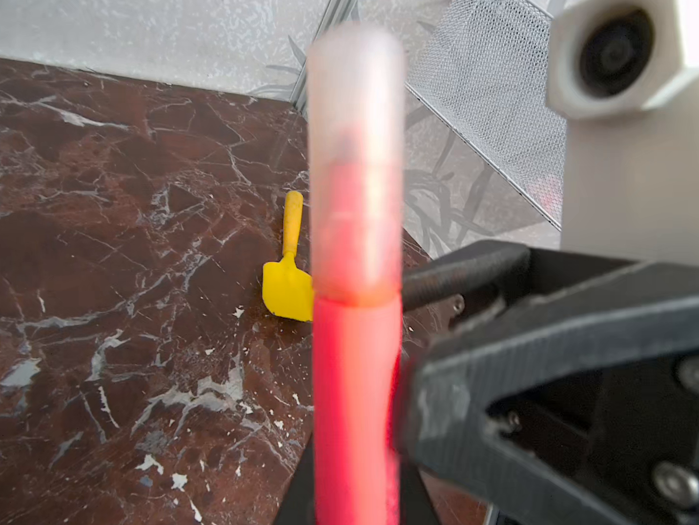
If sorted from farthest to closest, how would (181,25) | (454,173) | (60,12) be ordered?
(454,173)
(181,25)
(60,12)

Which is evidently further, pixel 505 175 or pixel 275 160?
pixel 275 160

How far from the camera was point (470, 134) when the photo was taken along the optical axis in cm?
52.5

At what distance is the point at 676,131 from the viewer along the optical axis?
8.5 cm

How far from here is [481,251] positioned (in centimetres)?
11.4

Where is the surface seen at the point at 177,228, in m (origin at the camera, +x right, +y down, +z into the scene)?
(-0.190, -0.036, 0.369)

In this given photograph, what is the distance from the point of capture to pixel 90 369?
0.818ft

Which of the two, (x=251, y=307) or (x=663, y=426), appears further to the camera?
(x=251, y=307)

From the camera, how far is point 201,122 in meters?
0.515

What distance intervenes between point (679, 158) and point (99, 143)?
49.1 cm

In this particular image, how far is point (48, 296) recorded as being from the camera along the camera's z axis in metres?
0.264

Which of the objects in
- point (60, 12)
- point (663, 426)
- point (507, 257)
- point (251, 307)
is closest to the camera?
point (663, 426)

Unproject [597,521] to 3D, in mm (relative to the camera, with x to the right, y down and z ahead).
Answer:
(46, 44, 60)

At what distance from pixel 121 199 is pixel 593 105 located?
407mm

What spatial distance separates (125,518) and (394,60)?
281 mm

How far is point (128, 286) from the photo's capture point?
0.989 ft

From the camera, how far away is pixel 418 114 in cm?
66.8

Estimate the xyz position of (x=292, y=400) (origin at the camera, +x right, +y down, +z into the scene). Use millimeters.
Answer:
(-53, 121, 314)

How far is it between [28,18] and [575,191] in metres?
0.615

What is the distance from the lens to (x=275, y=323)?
0.357 meters

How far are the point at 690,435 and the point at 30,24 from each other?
0.659m

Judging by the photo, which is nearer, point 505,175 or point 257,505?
point 257,505

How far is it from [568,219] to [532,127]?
1.475 feet
